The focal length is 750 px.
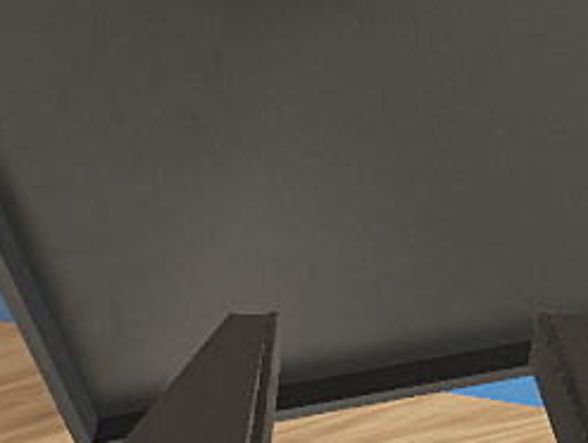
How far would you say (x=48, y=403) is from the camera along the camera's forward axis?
0.847 ft

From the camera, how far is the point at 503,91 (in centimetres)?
19.6

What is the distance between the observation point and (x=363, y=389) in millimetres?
244

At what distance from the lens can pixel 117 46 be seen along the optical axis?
0.18 meters

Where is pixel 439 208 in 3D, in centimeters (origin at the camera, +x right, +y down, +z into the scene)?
(4.2, -0.4, 21.6)

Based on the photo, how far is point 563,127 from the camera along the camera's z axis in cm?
20.3

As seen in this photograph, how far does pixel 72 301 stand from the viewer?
0.749ft

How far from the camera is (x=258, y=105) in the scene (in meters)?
0.20

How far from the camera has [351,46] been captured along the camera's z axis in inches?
7.36

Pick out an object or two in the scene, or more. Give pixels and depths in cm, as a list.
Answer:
- tray [339,15]: 18.2 cm

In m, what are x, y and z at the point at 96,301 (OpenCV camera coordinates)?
(-0.058, 0.023, 0.229)
